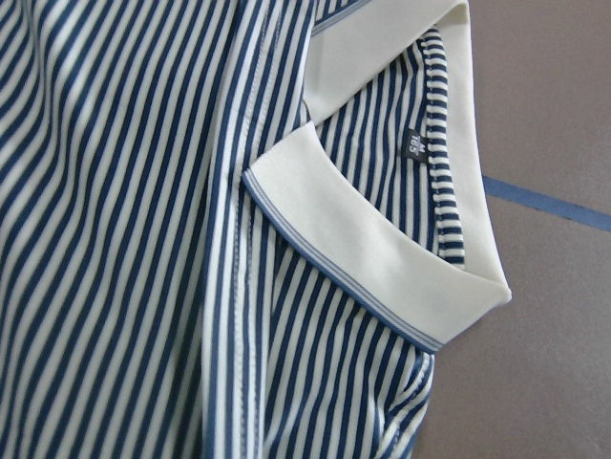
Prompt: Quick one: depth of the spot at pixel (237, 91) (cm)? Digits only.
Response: 19.2

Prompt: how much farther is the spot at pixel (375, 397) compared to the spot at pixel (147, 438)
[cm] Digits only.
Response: 2.8

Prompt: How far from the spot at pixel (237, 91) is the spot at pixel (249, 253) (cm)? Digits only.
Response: 7.3

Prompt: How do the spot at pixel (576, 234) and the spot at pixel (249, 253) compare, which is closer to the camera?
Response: spot at pixel (249, 253)

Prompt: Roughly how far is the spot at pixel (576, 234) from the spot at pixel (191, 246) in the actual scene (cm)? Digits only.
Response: 19.4

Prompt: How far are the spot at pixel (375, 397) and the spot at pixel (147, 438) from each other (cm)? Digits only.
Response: 8.5

